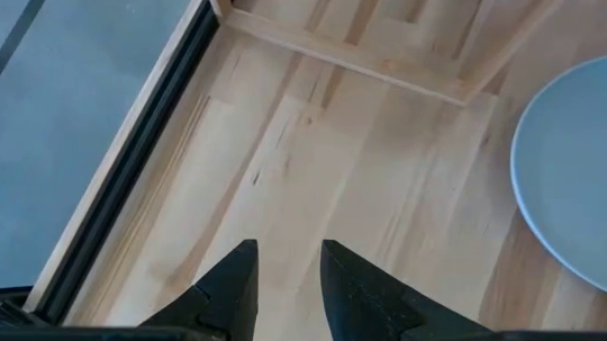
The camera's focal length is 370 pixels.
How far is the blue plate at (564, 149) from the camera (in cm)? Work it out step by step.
Physical size ≈ 15.3 cm
Edges: (564, 73), (564, 265)
Size in the image = 265 - 73 = 192 px
Distance = focal length · physical size / size in the image = 370 · 15.3 / 192 = 29.5 cm
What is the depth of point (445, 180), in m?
0.312
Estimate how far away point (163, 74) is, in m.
0.361
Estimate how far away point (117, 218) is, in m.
0.350
